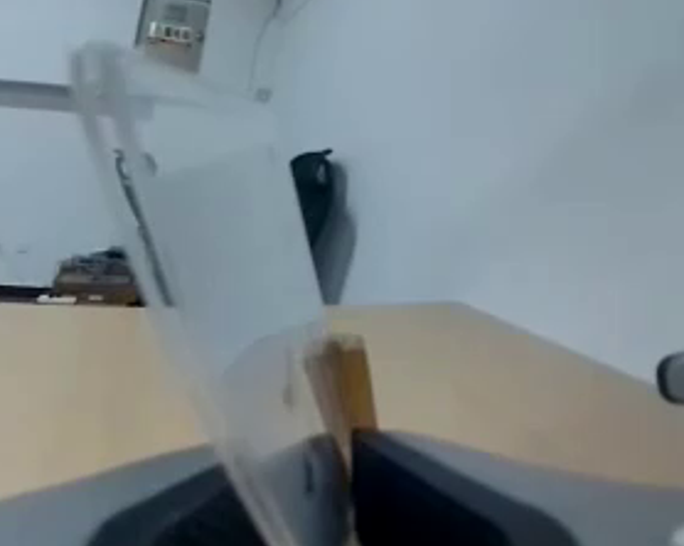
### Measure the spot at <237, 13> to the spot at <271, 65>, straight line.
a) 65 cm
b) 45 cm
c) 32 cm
b

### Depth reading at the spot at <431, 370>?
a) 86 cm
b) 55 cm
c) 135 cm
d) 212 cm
b

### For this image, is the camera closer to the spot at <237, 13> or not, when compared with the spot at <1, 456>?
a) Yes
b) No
b

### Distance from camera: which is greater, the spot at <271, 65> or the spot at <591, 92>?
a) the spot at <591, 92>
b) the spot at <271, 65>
b

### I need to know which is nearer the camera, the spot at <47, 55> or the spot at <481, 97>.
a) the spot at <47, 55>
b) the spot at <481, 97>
b

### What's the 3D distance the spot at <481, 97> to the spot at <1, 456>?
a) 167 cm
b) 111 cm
b

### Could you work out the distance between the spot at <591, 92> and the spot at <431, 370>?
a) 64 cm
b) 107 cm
a

